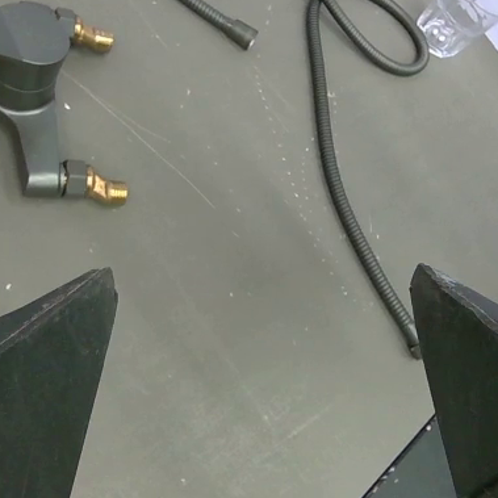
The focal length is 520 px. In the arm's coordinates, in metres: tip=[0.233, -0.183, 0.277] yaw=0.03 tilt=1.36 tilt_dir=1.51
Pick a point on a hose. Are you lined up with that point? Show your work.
Hose: at (241, 33)
Spot straight below the gripper: (125, 396)
Error right in the image ~ 0.071 m
Error up in the image ~ 0.355 m
Image right, in the arm's axes = (cos(yaw), sin(yaw)) = (cos(0.03), sin(0.03)) = (1.000, 0.030)
Image up, in the arm's axes = (-sin(yaw), cos(yaw)) = (-0.030, 1.000)
Move = error right * image right + error up * image up = 0.071 * (1.000, 0.030) + 0.355 * (-0.030, 1.000) = (0.060, 0.357) m
Goal = tip + move = (0.233, -0.183) + (0.060, 0.357) = (0.293, 0.174) m
Distance to move = sqrt(0.060**2 + 0.357**2) = 0.362 m
Lined up (within 0.02 m)? 0.362 >= 0.02, so no
